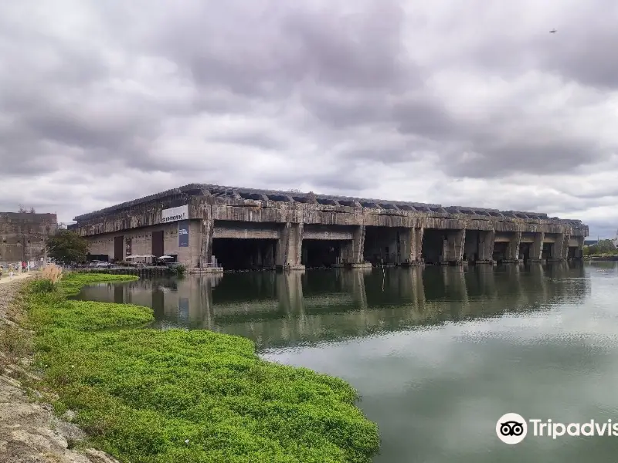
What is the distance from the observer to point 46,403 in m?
10.2

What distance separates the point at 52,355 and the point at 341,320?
580 inches

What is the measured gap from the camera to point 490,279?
180 ft

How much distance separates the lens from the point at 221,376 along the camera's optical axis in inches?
519

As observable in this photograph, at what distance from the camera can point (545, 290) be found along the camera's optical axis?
1617 inches

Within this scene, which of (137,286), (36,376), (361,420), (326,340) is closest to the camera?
(361,420)

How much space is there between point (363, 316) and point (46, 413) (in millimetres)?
19600

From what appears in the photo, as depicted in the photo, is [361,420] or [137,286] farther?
[137,286]

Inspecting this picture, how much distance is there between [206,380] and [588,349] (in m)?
15.5

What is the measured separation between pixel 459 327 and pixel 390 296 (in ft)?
45.5

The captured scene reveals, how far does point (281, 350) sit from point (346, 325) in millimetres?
6692

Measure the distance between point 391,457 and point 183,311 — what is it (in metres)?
22.1

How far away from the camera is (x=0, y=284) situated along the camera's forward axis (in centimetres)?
3504

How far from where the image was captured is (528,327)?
2305 centimetres

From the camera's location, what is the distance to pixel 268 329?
2311cm

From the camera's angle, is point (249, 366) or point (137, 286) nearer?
point (249, 366)

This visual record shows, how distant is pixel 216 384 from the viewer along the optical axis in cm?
1233

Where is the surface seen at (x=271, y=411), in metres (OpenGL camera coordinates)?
(-0.86, -4.17, -10.54)

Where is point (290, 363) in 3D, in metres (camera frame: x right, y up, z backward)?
(-0.64, -4.70, -16.21)

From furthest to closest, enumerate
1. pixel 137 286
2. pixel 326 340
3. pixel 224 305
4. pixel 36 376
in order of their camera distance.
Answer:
pixel 137 286
pixel 224 305
pixel 326 340
pixel 36 376

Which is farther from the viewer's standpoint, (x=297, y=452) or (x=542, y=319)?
(x=542, y=319)

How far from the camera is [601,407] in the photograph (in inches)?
482

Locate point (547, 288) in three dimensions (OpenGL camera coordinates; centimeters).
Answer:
(2303, -550, -4325)
